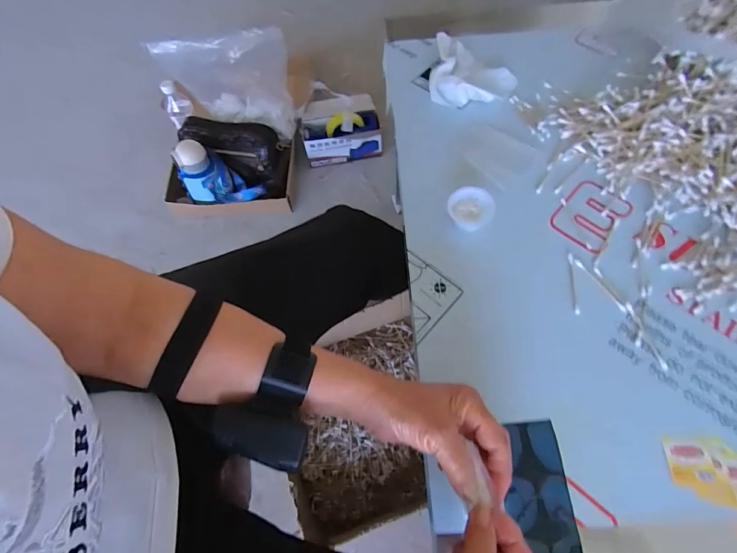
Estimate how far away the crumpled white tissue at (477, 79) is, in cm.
56.6
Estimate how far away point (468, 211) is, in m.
0.458
